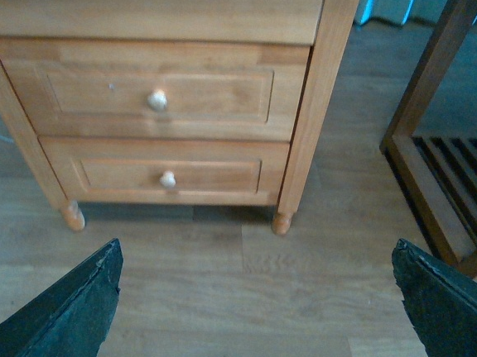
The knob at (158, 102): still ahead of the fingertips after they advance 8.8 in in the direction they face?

yes

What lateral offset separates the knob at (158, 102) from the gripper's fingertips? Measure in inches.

To line the gripper up with the knob at (158, 102), it needs to move 3.7 in to the left.

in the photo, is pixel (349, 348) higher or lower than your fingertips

Pixel (349, 348) is lower in the photo.

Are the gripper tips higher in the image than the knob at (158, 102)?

No.

